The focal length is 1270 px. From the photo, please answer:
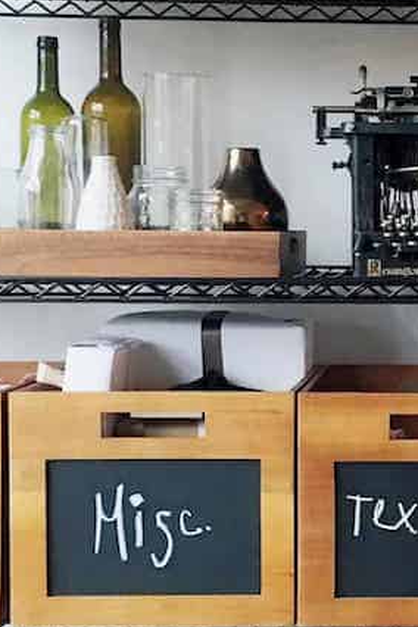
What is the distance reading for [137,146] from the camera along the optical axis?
1.77m

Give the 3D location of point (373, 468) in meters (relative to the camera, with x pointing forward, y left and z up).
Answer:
(1.51, -0.20, -0.19)

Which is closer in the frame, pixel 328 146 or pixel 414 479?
pixel 414 479

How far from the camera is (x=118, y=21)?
5.74ft

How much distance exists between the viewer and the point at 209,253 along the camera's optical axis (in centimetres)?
154

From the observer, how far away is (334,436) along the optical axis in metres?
1.51

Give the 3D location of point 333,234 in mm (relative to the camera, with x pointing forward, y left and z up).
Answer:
(1886, -185, 117)

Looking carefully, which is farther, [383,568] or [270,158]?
[270,158]

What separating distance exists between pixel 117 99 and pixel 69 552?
2.05 feet

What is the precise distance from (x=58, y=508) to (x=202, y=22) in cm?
76

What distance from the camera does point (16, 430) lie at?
154cm

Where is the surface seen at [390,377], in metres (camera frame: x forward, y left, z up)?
(1.79, -0.26, -0.09)

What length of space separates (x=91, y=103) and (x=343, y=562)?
72 cm

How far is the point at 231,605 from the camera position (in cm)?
152

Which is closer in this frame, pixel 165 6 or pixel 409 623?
pixel 409 623

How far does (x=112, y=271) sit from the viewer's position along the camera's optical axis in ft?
5.05

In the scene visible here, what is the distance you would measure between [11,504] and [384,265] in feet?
1.74

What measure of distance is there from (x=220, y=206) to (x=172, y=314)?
18cm

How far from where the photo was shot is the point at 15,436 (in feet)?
5.04

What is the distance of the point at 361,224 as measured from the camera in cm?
152

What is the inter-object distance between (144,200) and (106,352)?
8.1 inches
